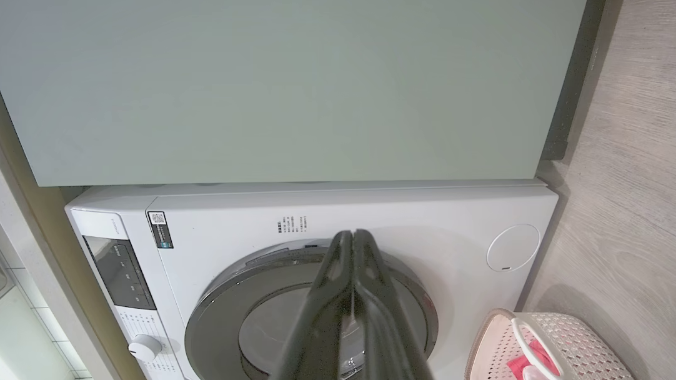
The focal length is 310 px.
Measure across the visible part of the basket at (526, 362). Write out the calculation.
Real span ≈ 28.4 cm
Edges: (467, 362), (621, 362)
Apparent span = 621 − 467 = 154 px
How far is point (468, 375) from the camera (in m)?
0.686
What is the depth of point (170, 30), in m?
0.375
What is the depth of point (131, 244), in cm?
49.5
